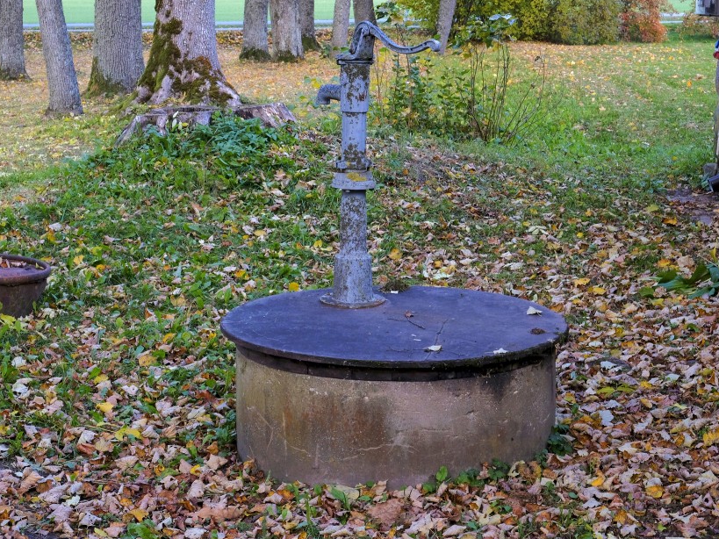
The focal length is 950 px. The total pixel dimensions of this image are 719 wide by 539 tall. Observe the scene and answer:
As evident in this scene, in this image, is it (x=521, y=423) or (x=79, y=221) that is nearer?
(x=521, y=423)

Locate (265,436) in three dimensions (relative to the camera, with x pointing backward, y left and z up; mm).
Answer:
(-4635, 457, -814)

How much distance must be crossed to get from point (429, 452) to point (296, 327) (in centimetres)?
92

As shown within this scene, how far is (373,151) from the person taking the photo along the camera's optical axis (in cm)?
1008

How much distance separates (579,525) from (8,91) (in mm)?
17491

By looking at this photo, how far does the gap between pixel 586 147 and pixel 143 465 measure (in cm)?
901

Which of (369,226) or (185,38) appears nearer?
(369,226)

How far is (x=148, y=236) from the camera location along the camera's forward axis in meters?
8.09

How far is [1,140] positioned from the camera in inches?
509

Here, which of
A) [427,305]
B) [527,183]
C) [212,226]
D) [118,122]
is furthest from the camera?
[118,122]

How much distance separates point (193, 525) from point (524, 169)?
686 cm

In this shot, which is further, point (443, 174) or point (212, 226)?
point (443, 174)

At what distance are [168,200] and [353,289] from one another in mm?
4085

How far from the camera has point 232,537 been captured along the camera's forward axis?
13.6 feet

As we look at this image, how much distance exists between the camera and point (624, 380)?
5584 millimetres

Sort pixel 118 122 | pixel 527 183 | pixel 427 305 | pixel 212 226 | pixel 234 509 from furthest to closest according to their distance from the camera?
pixel 118 122, pixel 527 183, pixel 212 226, pixel 427 305, pixel 234 509

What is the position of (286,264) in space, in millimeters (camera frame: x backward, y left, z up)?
(-7613, 583, 39)

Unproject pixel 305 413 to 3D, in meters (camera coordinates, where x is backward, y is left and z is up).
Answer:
(-4.42, 0.25, -0.67)

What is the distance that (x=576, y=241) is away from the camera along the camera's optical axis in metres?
8.05

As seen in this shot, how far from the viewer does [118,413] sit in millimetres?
5413

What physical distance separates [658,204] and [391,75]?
350 inches

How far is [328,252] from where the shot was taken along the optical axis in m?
7.95

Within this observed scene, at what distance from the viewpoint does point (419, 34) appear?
24.8 metres
